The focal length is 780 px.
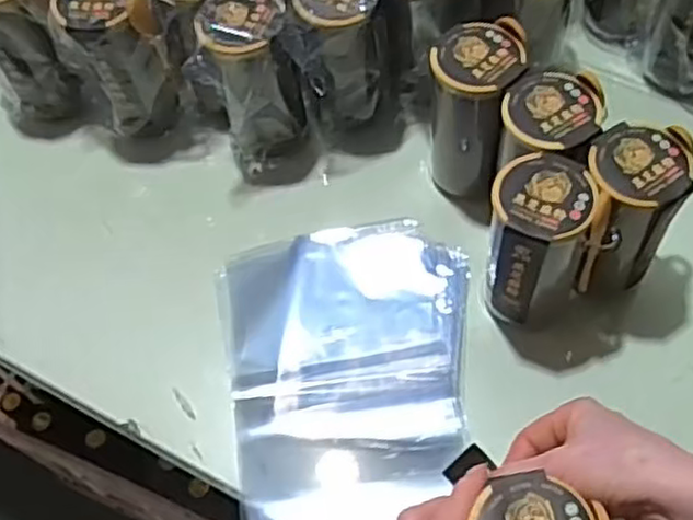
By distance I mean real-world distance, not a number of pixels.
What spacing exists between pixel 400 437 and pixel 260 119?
0.928 feet

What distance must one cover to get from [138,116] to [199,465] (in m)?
0.299

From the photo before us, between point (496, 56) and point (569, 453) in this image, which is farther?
point (496, 56)

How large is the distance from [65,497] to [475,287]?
79.6 centimetres

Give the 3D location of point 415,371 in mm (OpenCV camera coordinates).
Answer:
(51, 82, 569)

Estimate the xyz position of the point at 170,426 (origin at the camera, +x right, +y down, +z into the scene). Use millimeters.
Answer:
(-128, 121, 576)

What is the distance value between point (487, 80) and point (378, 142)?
0.162 meters

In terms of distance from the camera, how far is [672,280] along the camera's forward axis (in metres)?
0.598

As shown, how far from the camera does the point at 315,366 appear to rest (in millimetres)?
578

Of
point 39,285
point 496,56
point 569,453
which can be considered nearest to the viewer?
point 569,453

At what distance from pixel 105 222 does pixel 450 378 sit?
322 mm

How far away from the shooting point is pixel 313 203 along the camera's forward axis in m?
0.664

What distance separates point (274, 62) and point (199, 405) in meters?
0.264

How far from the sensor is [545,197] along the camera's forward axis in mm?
491

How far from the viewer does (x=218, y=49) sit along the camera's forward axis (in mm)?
579

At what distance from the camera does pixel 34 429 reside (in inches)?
37.34

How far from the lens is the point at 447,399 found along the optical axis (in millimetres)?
559

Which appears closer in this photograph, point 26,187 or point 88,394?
point 88,394

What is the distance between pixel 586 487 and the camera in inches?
16.31

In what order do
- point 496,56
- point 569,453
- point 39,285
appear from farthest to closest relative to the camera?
point 39,285
point 496,56
point 569,453

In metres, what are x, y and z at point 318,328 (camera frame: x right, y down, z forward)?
(-0.021, 0.052, 0.592)

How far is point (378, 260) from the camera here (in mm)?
607

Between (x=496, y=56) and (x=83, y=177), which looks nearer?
(x=496, y=56)
